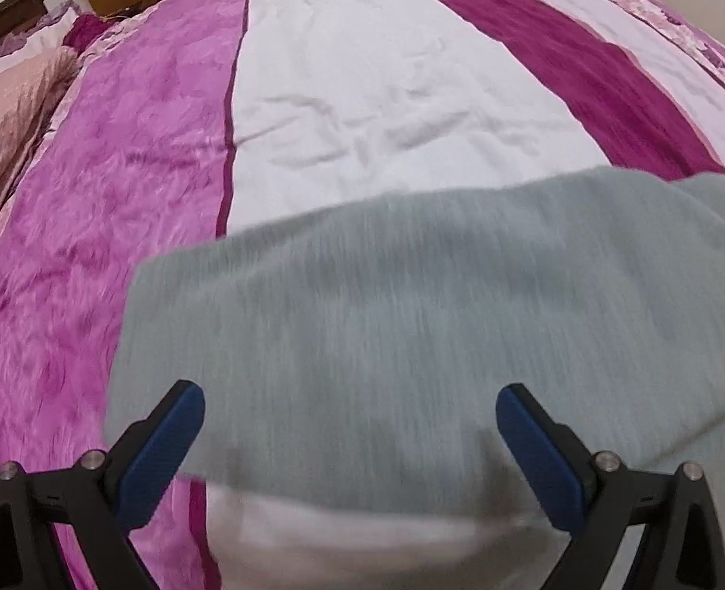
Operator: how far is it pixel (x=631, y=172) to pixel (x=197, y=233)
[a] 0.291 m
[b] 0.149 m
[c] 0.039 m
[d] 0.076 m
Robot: [a] 0.291 m
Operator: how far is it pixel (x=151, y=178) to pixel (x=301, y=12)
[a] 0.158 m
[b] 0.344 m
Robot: [b] 0.344 m
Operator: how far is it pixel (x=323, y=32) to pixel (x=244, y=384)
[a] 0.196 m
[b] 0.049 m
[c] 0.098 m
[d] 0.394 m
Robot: [d] 0.394 m
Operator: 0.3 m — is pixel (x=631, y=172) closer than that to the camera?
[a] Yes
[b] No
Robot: [a] Yes
